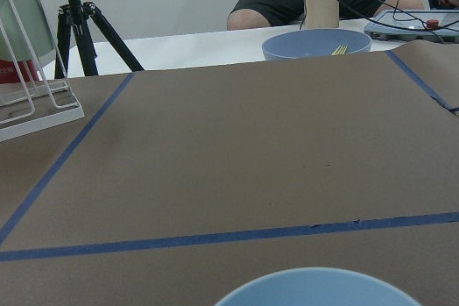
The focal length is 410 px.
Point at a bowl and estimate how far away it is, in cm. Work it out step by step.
Pixel: (310, 42)
Edges: (262, 47), (369, 37)
Size in pixels = √((369 − 262)² + (47 − 37)²) = 107 px
Actual size ≈ 19.7 cm
Distance from the camera = focal length × actual size ÷ size in pixels = 410 × 19.7 ÷ 107 = 75.5 cm
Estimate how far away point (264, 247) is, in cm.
27.8
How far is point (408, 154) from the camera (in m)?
0.367
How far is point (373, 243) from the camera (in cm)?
27.4
